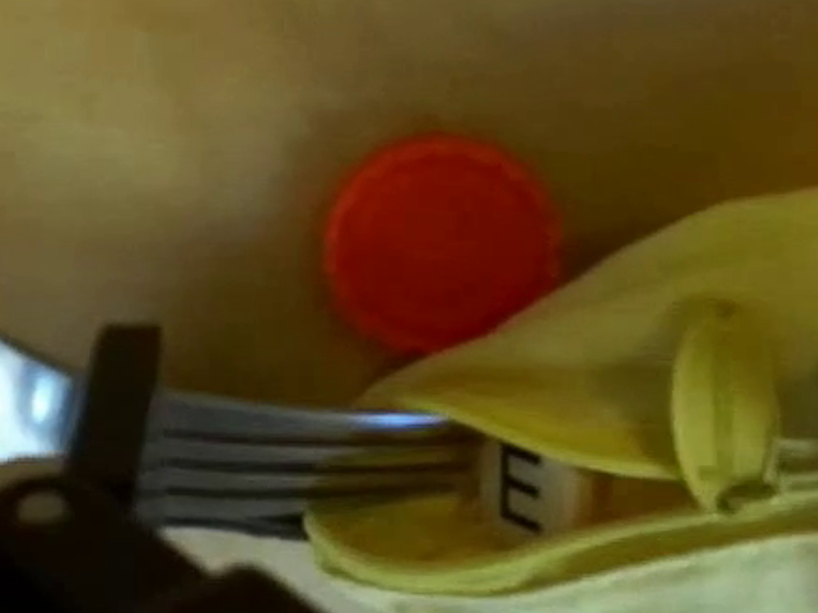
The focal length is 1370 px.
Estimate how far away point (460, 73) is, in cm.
18.0
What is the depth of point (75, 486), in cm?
12.0
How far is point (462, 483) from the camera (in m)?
0.179
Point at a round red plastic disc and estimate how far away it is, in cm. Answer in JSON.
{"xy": [441, 249], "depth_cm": 18.0}
